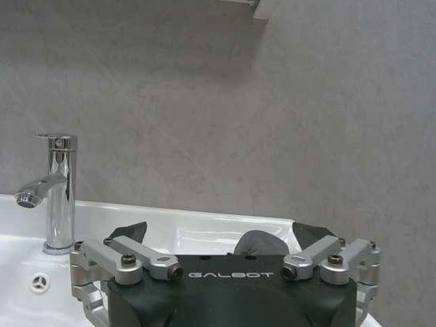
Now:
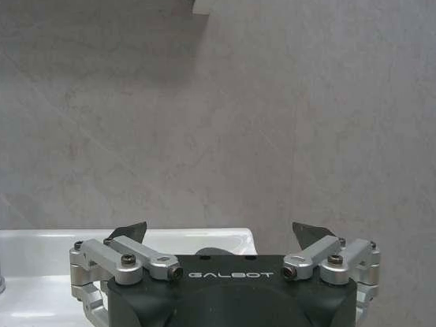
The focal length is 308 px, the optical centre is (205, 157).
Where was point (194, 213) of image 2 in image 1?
[242, 200]
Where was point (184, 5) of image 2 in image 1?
[246, 11]
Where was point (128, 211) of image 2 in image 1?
[183, 194]
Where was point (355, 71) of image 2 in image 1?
[407, 76]
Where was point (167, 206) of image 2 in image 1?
[218, 192]
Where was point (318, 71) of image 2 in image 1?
[370, 75]
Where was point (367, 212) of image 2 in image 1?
[413, 216]
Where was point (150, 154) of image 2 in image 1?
[206, 143]
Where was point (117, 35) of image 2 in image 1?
[185, 36]
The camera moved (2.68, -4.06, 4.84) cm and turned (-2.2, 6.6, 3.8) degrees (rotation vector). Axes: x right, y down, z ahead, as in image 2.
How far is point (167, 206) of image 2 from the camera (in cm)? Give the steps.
In image 1: (218, 192)
Lens distortion: small
Without the rotation = (218, 192) rotated by (2.2, -6.6, -3.8) degrees = (184, 180)
Disparity in y = 180 - 206 = -26 px
Pixels from centre = 180 - 157 = 23 px
Depth = (focal length * move down - pixels from centre * move ahead) / disparity = (308 * (-4.06) - 23 * 4.84) / (-26) = (-1250.48 - 111.32) / (-26) = -1361.8 / (-26) = 52.4 cm
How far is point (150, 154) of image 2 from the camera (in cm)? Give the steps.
In image 1: (206, 143)
Lens distortion: small
Without the rotation = (206, 143) rotated by (2.2, -6.6, -3.8) degrees = (169, 132)
Disparity in y = 132 - 154 = -22 px
Pixels from centre = 132 - 157 = -25 px
Depth = (focal length * move down - pixels from centre * move ahead) / disparity = (308 * (-4.06) - (-25) * 4.84) / (-22) = (-1250.48 - (-121)) / (-22) = -1129.48 / (-22) = 51.3 cm
